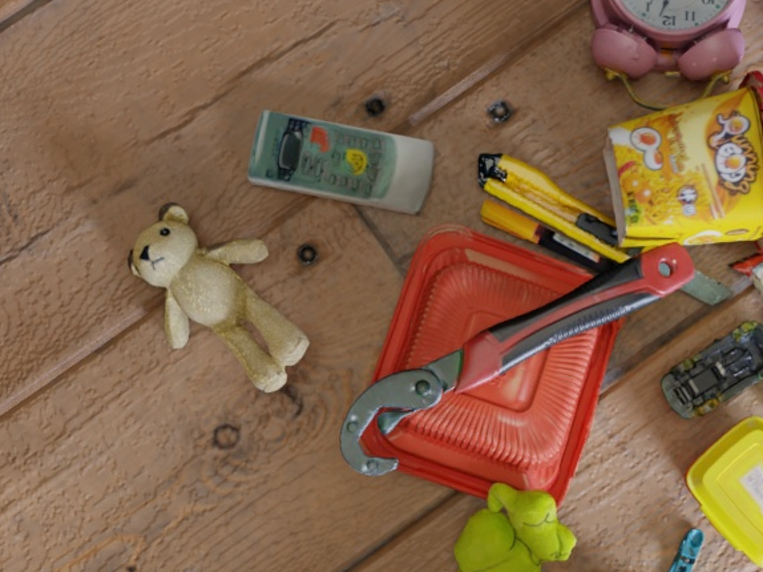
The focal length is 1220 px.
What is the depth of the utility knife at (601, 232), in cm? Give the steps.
Opposite edges: (476, 161), (722, 301)
Actual size across the line of sight ≈ 21.0 cm
Apparent size = √((722 - 476)² + (301 - 161)²) = 283 px
Depth = focal length · actual size / apparent size = 1220 · 21.0 / 283 = 90.5 cm
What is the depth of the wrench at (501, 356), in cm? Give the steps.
Opposite edges: (340, 452), (673, 243)
Actual size across the line of sight ≈ 26.5 cm
Apparent size = √((673 - 340)² + (452 - 243)²) = 393 px
Depth = focal length · actual size / apparent size = 1220 · 26.5 / 393 = 82.3 cm
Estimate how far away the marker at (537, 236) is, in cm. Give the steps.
Opposite edges: (480, 207), (604, 270)
Actual size across the line of sight ≈ 10.3 cm
Apparent size = √((604 - 480)² + (270 - 207)²) = 139 px
Depth = focal length · actual size / apparent size = 1220 · 10.3 / 139 = 90.4 cm
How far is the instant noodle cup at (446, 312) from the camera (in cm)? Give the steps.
Opposite edges: (534, 250), (456, 491)
Actual size across the line of sight ≈ 18.0 cm
Apparent size = √((534 - 456)² + (491 - 250)²) = 253 px
Depth = focal length · actual size / apparent size = 1220 · 18.0 / 253 = 86.8 cm
